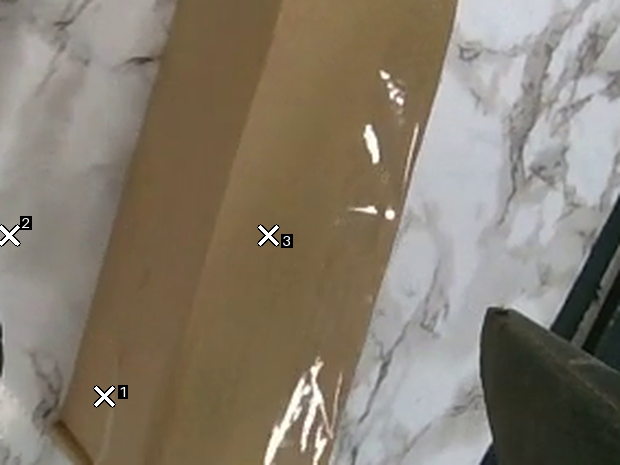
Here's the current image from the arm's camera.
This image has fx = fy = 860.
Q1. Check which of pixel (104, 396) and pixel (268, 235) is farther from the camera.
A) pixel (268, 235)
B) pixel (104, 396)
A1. B

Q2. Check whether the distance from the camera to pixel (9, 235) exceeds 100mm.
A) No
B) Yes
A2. B

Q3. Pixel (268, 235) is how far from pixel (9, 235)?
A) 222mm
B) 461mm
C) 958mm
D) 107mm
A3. D

